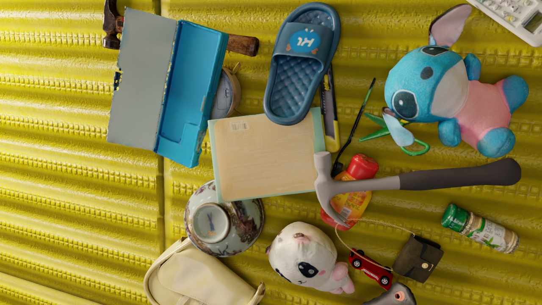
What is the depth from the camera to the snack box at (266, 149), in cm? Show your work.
Edge pixels: (211, 159), (325, 147)
True size across the view ≈ 19.6 cm
Apparent size = √((325 − 211)² + (159 − 147)²) = 115 px
Focal length ≈ 390 px
Distance = focal length × true size / apparent size = 390 × 19.6 / 115 = 66.5 cm
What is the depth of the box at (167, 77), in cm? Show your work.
Edge pixels: (187, 21), (157, 154)
True size across the view ≈ 24.0 cm
Apparent size = √((187 − 157)² + (154 − 21)²) = 136 px
Distance = focal length × true size / apparent size = 390 × 24.0 / 136 = 68.8 cm
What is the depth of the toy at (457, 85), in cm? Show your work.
Edge pixels: (386, 79), (515, 141)
True size across the view ≈ 20.8 cm
Apparent size = √((515 − 386)² + (141 − 79)²) = 143 px
Distance = focal length × true size / apparent size = 390 × 20.8 / 143 = 56.7 cm
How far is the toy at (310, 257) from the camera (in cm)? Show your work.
Edge pixels: (277, 234), (352, 293)
True size across the view ≈ 17.4 cm
Apparent size = √((352 − 277)² + (293 − 234)²) = 95 px
Distance = focal length × true size / apparent size = 390 × 17.4 / 95 = 71.4 cm
